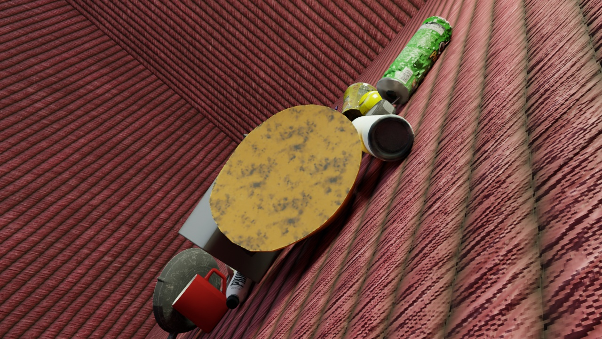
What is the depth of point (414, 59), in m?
0.874
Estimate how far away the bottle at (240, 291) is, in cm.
85.8
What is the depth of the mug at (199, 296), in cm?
94.1
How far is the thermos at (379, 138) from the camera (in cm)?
70.6
